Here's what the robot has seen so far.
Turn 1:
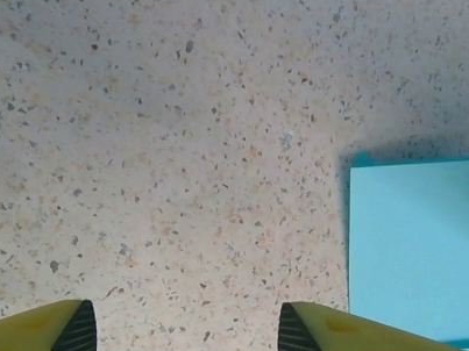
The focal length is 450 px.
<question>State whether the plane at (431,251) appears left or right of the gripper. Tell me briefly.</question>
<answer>Relative to my fingers, the plane at (431,251) is on my right.</answer>
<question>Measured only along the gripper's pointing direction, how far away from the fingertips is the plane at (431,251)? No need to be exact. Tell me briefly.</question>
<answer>Looking down the gripper's axis, the fingertips are behind the plane at (431,251) by 12 cm.</answer>
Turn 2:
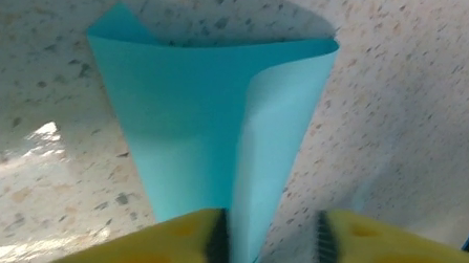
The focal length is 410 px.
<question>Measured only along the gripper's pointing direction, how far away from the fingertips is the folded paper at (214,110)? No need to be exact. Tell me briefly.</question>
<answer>The axial distance from the jaws to the folded paper at (214,110) is 3 cm.</answer>
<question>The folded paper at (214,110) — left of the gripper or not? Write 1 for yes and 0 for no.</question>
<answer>1</answer>
